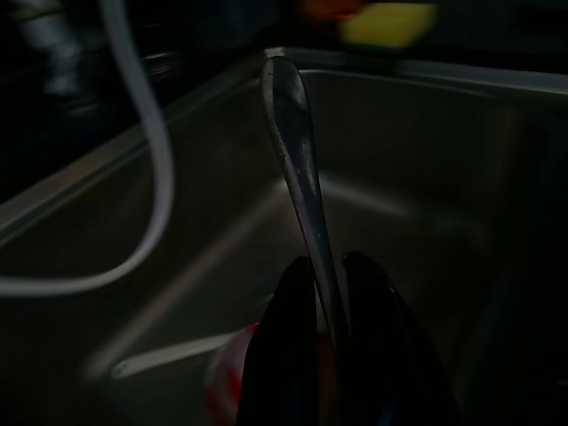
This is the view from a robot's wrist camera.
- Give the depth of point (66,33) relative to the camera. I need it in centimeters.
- I'd estimate 34.1 centimeters.
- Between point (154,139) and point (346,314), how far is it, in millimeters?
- Best guess: 355 millimeters.
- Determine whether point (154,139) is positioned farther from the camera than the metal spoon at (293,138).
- yes
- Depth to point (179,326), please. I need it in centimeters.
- Maybe 42.7 centimeters.
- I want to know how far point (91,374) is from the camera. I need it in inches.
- Roughly 15.3 inches from the viewpoint.
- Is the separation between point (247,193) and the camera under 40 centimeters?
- no
